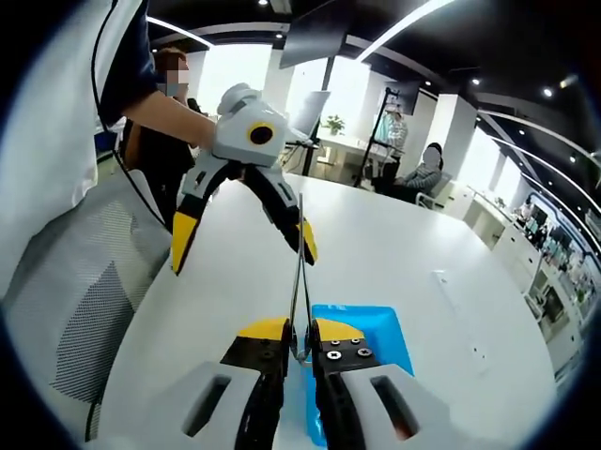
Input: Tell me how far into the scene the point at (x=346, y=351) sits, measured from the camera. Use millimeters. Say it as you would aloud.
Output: Seventy-three millimetres
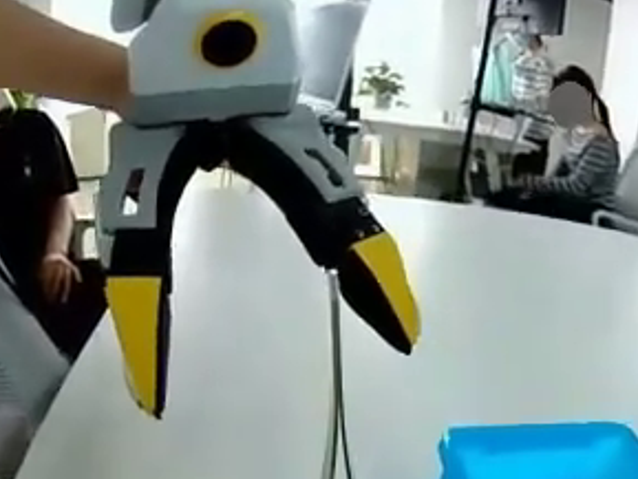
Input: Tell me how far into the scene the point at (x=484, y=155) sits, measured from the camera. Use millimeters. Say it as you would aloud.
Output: Two thousand two hundred fifty-one millimetres
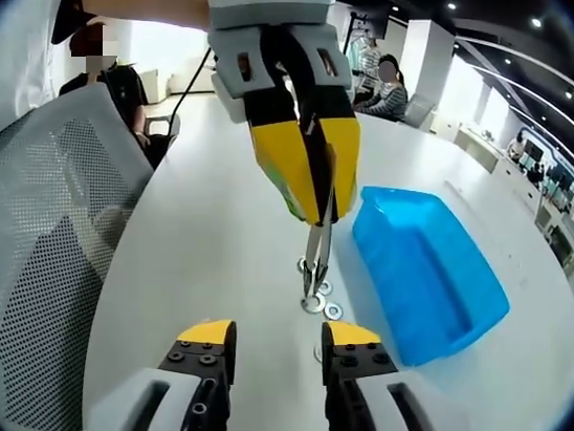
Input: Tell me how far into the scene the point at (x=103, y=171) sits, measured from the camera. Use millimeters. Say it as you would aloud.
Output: One hundred ninety millimetres
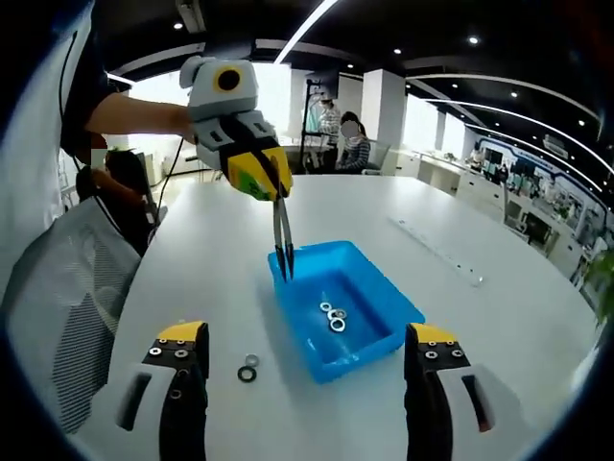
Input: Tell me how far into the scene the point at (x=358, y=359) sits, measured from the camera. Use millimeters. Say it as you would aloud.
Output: One hundred forty millimetres
